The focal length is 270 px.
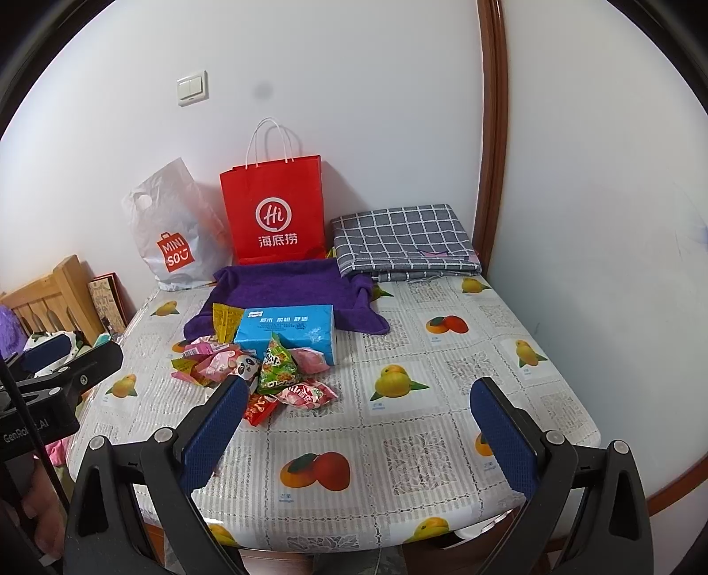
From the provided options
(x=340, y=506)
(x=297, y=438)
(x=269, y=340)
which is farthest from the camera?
(x=269, y=340)

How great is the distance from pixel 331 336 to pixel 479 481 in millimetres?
285

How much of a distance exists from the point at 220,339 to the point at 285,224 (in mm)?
305

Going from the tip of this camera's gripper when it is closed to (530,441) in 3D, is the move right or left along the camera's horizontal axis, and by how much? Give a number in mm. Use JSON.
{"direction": "right", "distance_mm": 51}

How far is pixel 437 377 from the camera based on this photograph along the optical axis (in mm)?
388

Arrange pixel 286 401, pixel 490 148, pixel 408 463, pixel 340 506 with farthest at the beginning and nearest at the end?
1. pixel 490 148
2. pixel 286 401
3. pixel 408 463
4. pixel 340 506

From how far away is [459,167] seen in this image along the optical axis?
2.202 ft

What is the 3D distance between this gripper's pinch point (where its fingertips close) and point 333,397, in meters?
0.240

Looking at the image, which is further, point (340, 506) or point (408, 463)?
point (408, 463)

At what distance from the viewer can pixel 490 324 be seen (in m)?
0.477

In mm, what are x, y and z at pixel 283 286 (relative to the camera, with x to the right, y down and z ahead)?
(-171, -32, 603)

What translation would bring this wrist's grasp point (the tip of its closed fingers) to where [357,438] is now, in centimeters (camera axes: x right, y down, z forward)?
(-0.3, 13.6, 18.3)

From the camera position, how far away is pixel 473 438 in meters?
0.299

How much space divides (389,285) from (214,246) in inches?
17.02

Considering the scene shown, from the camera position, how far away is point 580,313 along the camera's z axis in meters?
0.443

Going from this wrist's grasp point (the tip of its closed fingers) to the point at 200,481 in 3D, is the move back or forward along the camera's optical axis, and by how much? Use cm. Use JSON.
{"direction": "back", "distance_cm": 7.0}

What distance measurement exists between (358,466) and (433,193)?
69.5 centimetres

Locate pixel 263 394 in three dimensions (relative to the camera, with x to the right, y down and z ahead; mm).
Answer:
(-132, 130, 346)

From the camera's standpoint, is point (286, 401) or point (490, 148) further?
point (490, 148)

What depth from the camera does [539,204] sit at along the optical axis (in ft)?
1.716

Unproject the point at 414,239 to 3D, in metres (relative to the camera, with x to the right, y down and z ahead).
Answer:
(0.140, -0.155, 0.674)

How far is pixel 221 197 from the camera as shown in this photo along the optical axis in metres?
0.633

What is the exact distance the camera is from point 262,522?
212mm

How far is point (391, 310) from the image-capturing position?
0.529 metres

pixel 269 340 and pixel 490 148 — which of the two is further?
pixel 490 148

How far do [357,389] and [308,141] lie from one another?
1.902ft

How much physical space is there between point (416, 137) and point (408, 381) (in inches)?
23.57
